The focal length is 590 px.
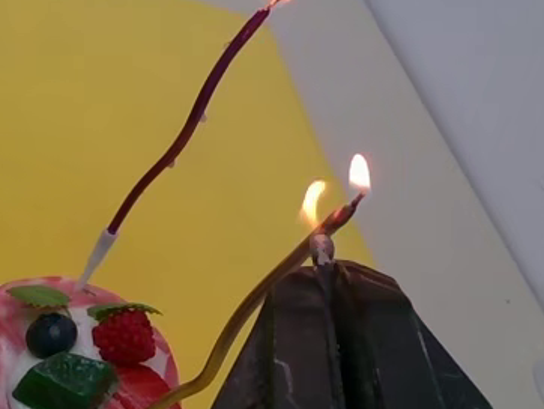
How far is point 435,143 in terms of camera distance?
2.469 feet

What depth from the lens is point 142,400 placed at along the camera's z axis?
0.187 metres

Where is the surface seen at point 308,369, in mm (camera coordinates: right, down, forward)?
(4, 19, 67)

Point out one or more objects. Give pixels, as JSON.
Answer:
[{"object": "match", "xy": [320, 233]}]

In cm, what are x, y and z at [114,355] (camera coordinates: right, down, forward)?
(-5.1, 5.0, 19.0)

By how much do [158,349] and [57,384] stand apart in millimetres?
39

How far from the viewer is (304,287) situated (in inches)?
3.30

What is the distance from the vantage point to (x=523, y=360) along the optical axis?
573 millimetres

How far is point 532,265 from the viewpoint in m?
0.692

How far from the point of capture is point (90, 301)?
0.211 meters

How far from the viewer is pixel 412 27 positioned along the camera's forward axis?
850 millimetres

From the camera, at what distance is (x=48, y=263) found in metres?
0.293

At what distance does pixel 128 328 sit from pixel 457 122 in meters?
0.674

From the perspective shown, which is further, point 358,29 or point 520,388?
point 358,29

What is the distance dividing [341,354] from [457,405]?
0.63 inches
